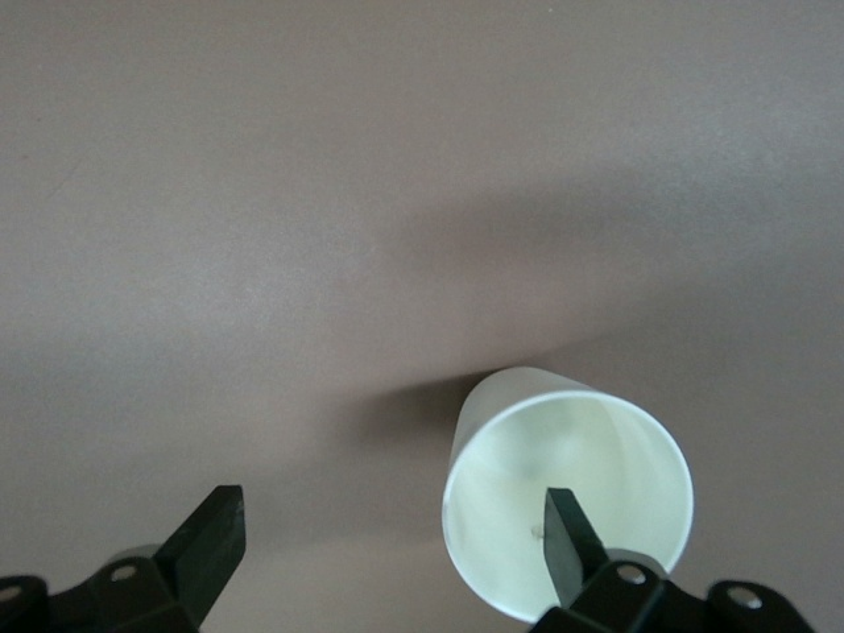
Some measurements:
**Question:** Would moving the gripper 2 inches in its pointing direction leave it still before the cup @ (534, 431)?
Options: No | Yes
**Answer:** Yes

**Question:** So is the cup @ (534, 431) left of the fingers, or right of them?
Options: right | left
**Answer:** right

